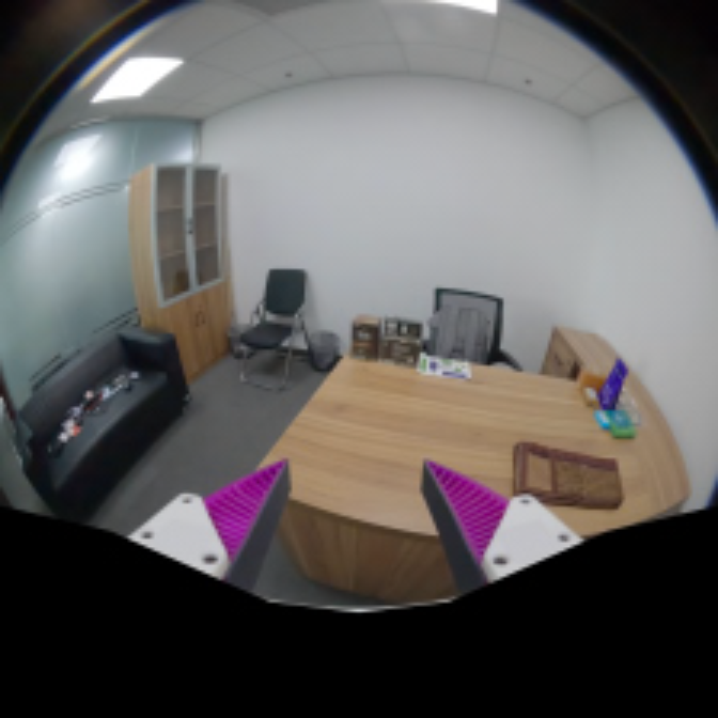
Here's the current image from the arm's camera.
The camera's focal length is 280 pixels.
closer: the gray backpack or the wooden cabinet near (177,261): gray backpack
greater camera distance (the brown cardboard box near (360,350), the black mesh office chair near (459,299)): black mesh office chair
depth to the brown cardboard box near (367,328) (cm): 98
